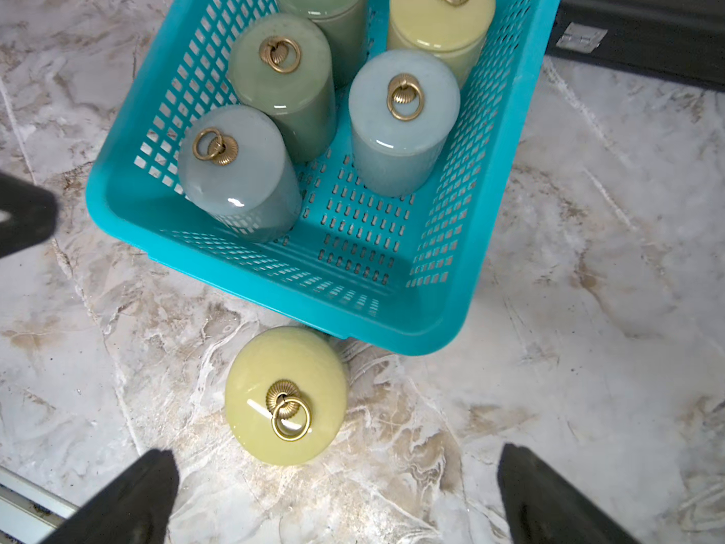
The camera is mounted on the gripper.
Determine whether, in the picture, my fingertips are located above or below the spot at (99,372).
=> below
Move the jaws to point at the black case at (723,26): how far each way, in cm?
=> right: 30.6, up: 12.7
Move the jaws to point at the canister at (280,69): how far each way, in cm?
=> left: 4.5, up: 9.7
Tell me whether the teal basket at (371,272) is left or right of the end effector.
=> right
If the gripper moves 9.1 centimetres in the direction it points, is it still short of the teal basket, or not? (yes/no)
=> yes
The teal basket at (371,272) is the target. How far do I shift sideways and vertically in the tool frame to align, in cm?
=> right: 2.8, down: 5.5
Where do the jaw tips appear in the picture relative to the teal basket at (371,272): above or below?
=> below
